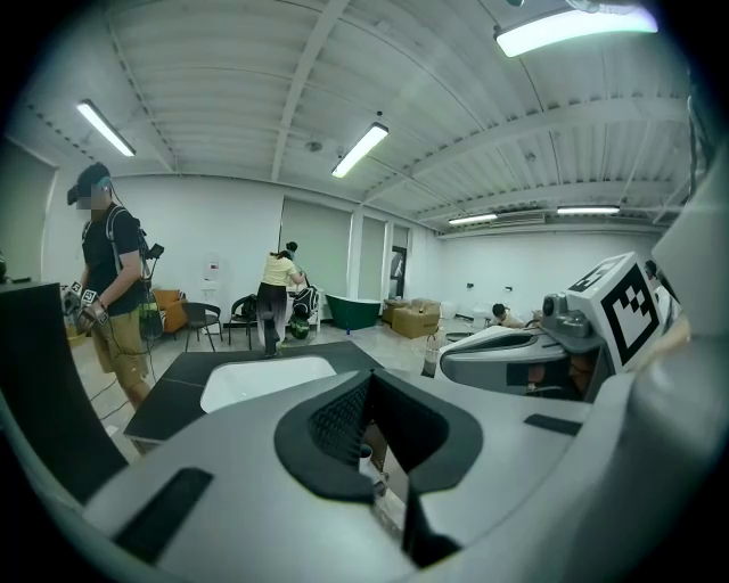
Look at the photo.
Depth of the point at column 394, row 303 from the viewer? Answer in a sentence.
Seen from the camera, the point at column 394, row 303 lies at a depth of 3.73 m.
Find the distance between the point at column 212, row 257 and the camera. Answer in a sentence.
By my estimate, the point at column 212, row 257 is 2.18 m from the camera.
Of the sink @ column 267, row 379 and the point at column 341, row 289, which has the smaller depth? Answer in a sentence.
Out of the sink @ column 267, row 379 and the point at column 341, row 289, closest to the camera is the sink @ column 267, row 379.
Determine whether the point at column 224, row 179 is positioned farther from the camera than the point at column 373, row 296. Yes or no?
No
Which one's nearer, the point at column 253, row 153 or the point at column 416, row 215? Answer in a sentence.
Of the point at column 253, row 153 and the point at column 416, row 215, the camera is closer to the point at column 253, row 153.
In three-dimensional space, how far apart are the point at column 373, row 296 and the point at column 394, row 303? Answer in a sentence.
The estimated distance from the point at column 394, row 303 to the point at column 373, row 296 is 0.79 m.
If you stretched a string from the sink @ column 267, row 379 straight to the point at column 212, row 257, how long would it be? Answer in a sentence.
The segment joining the sink @ column 267, row 379 and the point at column 212, row 257 has a length of 2.77 m.
